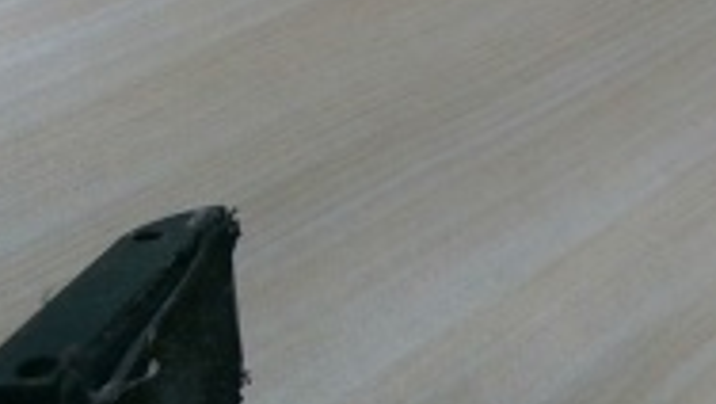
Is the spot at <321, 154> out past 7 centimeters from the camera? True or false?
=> True.
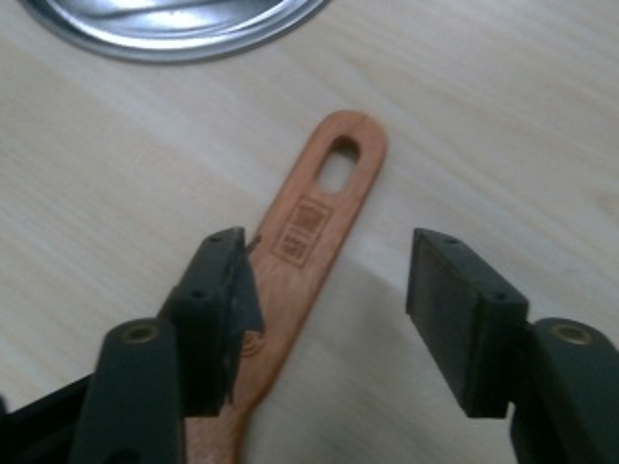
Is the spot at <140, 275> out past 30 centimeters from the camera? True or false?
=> False.
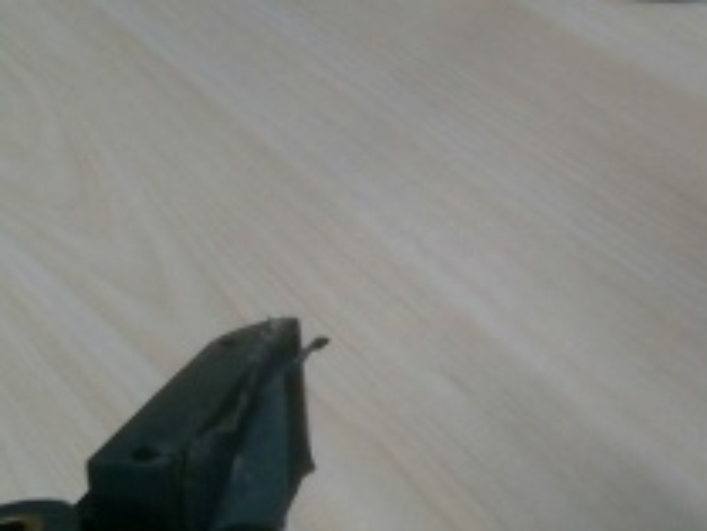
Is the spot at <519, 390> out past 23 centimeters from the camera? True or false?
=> False.
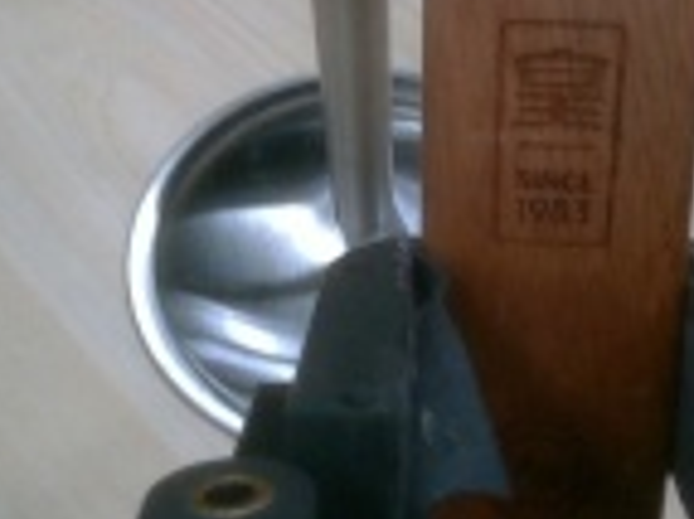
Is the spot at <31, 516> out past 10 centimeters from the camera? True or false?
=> True.
